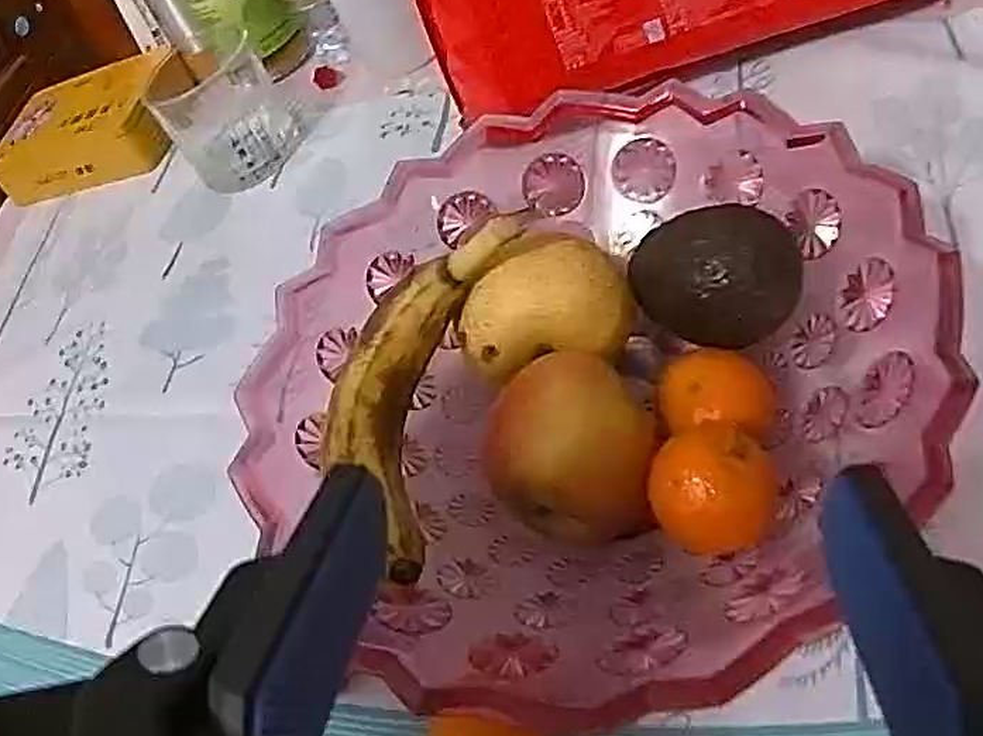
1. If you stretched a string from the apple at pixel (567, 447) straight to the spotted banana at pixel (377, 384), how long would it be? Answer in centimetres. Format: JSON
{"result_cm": 8.3}
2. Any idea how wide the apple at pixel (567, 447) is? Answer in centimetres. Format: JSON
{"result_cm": 5.9}
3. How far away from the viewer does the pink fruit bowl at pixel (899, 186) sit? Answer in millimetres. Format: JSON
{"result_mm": 312}
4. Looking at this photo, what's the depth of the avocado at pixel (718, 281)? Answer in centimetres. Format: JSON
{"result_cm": 31.7}
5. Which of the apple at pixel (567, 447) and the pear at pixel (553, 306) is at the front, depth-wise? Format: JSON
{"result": "apple"}
